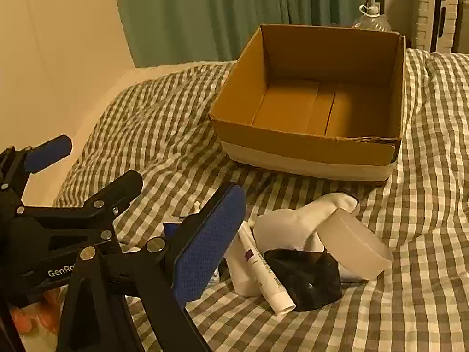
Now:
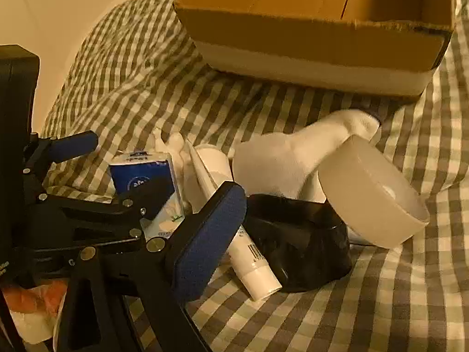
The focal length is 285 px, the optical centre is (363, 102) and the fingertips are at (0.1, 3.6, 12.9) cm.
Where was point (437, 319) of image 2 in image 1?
[398, 320]
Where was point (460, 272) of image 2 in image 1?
[416, 294]
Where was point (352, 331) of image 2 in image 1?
[344, 328]
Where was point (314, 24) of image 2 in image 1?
[308, 138]
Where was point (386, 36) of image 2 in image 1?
[357, 146]
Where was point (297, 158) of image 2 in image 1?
[302, 225]
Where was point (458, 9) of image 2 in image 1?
[418, 108]
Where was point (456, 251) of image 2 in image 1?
[414, 281]
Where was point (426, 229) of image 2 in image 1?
[393, 268]
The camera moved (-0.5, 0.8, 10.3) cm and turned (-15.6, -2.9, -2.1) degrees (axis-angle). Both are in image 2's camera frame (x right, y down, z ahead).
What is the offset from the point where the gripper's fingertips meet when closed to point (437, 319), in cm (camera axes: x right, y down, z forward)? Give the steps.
Match in image 1: (398, 320)
Lens distortion: too large to triangulate
Estimated depth ≈ 11.2 cm
Right of the camera ≈ 3.9 cm
Down from the camera ≈ 11.3 cm
Offset = (right, down, depth) - fingertips = (3.9, 11.3, 11.2) - (0.1, 3.6, 12.9) = (3.8, 7.7, -1.7) cm
Is that point where the fingertips would close? no
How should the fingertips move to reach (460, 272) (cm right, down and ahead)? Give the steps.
Match in image 1: (416, 294)
Lens distortion: too large to triangulate
Estimated depth ≈ 14.5 cm
Right of the camera ≈ 6.0 cm
Down from the camera ≈ 10.5 cm
Offset = (right, down, depth) - fingertips = (6.0, 10.5, 14.5) - (0.1, 3.6, 12.9) = (5.9, 6.9, 1.6) cm
Is that point where the fingertips would close? no
